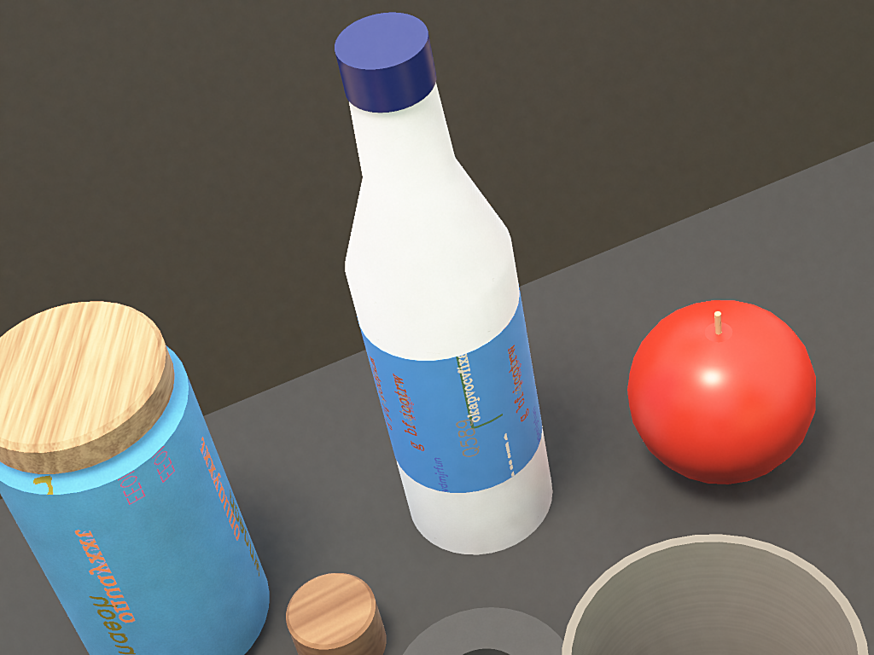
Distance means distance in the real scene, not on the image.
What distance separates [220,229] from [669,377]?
1.868 feet

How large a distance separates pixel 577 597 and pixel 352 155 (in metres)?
0.564

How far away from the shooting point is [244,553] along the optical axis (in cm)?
61.2

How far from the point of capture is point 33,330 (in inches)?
22.12

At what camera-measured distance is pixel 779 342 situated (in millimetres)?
621

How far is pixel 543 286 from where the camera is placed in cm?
75.2

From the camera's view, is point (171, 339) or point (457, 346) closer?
point (457, 346)

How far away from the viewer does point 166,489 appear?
55.2 centimetres

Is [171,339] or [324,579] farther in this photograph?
[171,339]

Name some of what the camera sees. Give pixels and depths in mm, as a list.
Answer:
- bottle (439,304): 552 mm
- jar (124,487): 538 mm

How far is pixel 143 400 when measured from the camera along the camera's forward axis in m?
0.532

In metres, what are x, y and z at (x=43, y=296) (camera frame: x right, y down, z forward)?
(-0.269, -0.021, 1.105)

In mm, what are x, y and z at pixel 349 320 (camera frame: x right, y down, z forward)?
(-67, -6, 1231)

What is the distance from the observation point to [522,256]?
126.0cm

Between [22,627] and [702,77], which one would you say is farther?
[702,77]

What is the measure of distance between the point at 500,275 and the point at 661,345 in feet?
0.321

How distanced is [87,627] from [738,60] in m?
0.782

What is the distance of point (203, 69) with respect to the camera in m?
1.041
